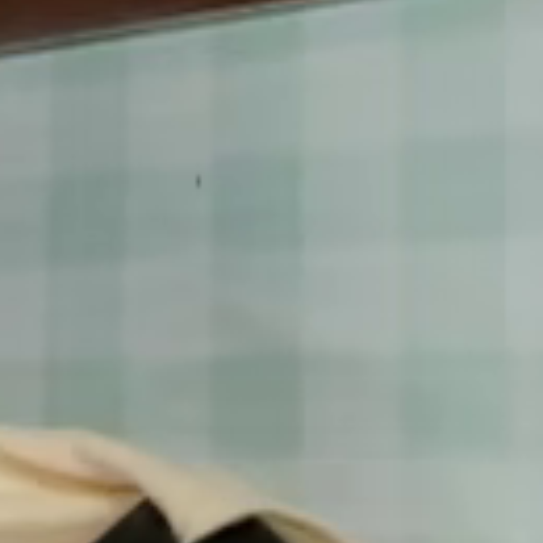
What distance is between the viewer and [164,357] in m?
0.404

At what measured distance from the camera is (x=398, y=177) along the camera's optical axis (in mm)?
386

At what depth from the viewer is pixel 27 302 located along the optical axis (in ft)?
1.390

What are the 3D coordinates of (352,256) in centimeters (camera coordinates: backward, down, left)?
(-38.8, -0.6, -3.2)

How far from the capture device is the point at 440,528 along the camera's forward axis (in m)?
0.369

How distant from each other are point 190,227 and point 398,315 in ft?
0.312

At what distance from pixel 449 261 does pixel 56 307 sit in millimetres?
170

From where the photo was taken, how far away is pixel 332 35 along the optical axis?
398 millimetres

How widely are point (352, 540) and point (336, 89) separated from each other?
0.180 meters

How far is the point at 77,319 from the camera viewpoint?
0.416m

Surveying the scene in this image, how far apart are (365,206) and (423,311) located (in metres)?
0.048

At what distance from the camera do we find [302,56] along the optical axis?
400 millimetres

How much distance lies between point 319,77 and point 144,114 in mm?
77

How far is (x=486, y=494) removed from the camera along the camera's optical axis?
1.201ft

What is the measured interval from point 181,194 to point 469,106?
121 millimetres

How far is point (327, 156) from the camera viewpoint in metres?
0.394

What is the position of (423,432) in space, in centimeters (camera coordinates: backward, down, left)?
(-37.4, 6.2, -5.9)

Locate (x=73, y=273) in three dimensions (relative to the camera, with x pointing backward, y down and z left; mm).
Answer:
(-419, 1, 88)
